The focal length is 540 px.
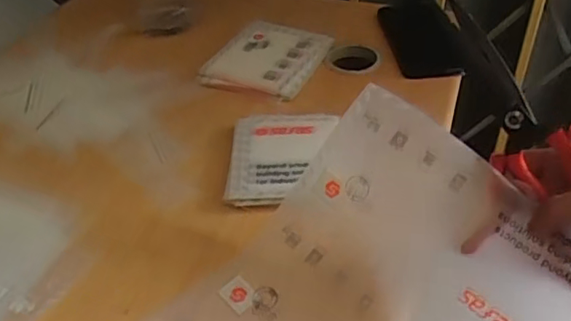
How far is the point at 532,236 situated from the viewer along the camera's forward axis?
1.221ft

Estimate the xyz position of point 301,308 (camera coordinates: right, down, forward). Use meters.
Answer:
(0.012, 0.108, 0.401)

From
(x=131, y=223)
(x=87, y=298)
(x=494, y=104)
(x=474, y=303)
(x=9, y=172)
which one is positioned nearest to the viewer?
(x=474, y=303)

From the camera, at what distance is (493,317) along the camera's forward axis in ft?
1.201

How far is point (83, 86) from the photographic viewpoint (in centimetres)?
59.5

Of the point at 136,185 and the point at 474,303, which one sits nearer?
the point at 474,303

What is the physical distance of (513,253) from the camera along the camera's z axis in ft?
1.226

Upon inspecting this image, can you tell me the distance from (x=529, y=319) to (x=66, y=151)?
42.8 cm

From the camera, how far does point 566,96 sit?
1.053 metres

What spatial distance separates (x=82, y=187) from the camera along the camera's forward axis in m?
0.492

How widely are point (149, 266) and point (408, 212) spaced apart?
20.7 centimetres

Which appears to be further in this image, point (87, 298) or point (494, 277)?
point (87, 298)

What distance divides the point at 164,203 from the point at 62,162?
12.3 cm

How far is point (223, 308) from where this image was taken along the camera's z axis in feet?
1.323

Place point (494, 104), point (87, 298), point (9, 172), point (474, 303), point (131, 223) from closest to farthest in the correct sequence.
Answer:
point (474, 303) < point (87, 298) < point (131, 223) < point (9, 172) < point (494, 104)

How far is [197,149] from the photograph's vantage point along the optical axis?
0.528m

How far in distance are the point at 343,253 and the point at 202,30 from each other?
42.5 centimetres

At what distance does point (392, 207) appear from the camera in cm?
40.4

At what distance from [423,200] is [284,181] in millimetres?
128

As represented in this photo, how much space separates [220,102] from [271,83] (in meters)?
0.060

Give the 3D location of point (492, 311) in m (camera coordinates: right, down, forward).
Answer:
(0.137, 0.099, 0.367)

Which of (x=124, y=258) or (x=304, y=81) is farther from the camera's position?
(x=304, y=81)

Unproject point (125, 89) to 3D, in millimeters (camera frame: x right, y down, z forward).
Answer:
(-178, -79, 596)
